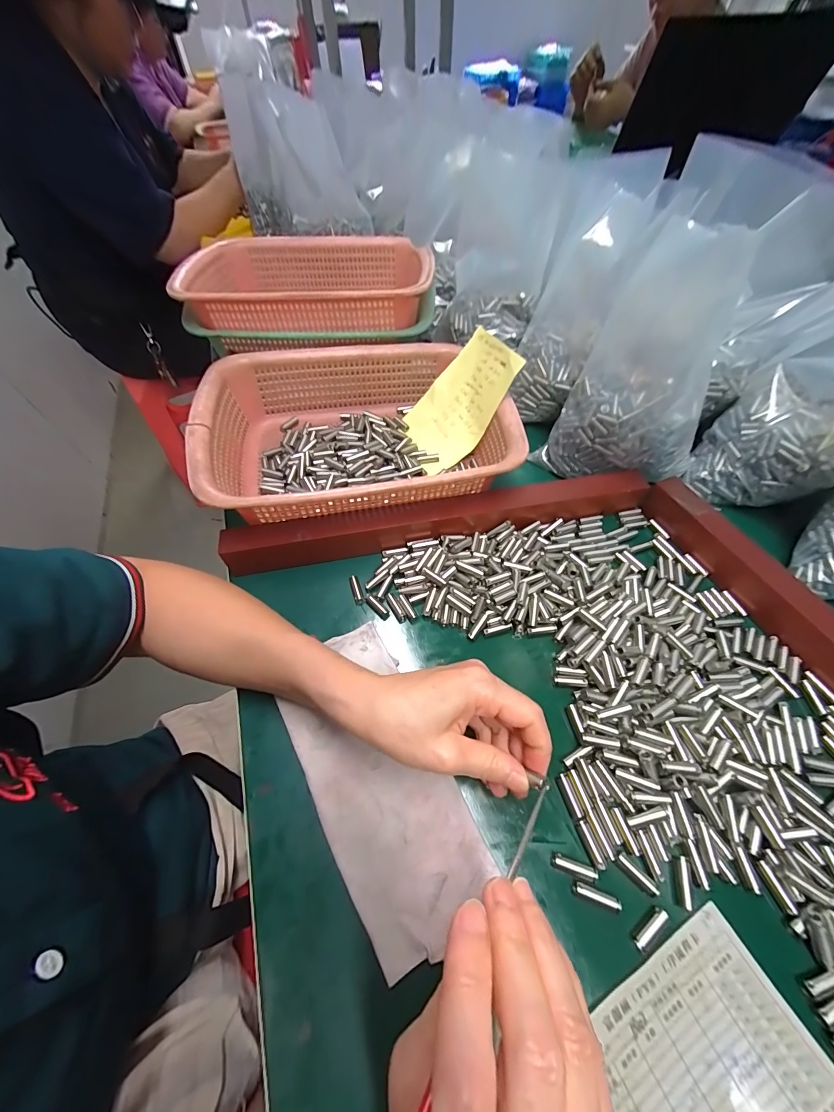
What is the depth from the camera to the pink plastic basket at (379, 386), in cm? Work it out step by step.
Opposite edges: (185, 449), (523, 424)
Physical span parallel to the image plane ~ 34.6 cm
Span in the image = sqrt((523 - 185)**2 + (449 - 424)**2) = 339 px
Focal length ~ 370 px
Depth = focal length * physical span / span in the image = 370 * 34.6 / 339 = 37.8 cm
